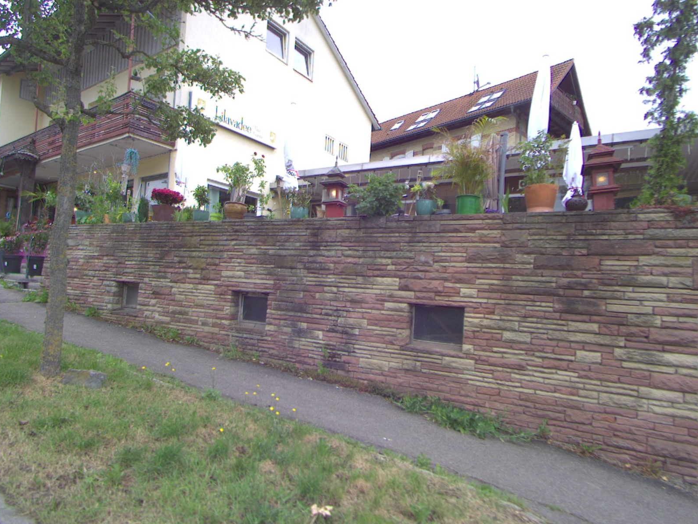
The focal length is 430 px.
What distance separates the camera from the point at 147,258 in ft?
26.3

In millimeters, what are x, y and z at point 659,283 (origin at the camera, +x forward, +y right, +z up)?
(4499, 3182, -213)

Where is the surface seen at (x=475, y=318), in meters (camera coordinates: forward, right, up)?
(5.24, 1.53, -0.66)

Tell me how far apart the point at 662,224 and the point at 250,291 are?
5.37 meters

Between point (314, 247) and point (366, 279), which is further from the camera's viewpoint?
point (314, 247)

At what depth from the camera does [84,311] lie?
870 cm

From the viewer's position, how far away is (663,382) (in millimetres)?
4352

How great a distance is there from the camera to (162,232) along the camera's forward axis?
26.0 feet

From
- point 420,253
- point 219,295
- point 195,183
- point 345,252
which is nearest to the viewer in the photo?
point 420,253

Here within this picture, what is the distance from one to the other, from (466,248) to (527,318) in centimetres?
108

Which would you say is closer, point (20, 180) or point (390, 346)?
point (390, 346)

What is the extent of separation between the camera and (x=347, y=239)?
20.3 ft

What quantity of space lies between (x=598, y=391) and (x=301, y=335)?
375cm

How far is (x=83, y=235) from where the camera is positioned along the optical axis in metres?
9.08

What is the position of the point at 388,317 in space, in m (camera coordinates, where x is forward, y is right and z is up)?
(5.73, 0.52, -0.71)

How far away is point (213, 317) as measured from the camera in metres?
7.12

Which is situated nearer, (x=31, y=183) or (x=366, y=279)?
(x=366, y=279)

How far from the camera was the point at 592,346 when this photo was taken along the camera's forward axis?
469 centimetres

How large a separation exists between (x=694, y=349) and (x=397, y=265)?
322 cm

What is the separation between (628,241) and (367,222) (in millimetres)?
3064

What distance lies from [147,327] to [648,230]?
7.66 metres

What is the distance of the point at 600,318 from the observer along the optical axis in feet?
15.4

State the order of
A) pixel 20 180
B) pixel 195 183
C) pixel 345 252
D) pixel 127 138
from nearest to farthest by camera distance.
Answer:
pixel 345 252 < pixel 127 138 < pixel 195 183 < pixel 20 180
